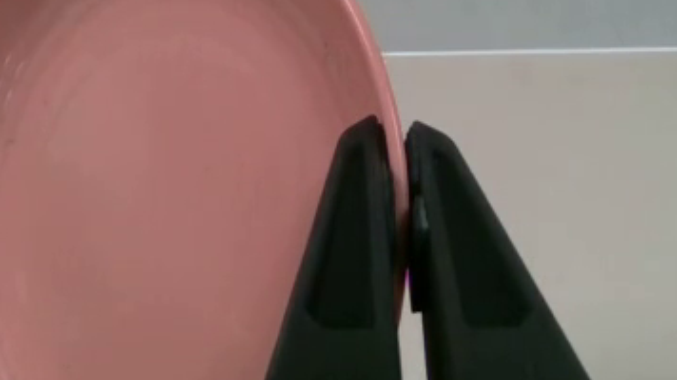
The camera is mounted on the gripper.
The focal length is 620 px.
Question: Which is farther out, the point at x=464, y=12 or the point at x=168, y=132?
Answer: point at x=464, y=12

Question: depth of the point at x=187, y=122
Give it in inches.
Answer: 6.2

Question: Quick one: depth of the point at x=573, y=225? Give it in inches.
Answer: 17.5

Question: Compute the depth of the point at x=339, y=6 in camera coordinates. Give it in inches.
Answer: 4.7

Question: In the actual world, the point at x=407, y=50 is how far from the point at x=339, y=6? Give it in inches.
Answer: 22.5

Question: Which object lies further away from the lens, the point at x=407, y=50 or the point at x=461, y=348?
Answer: point at x=407, y=50

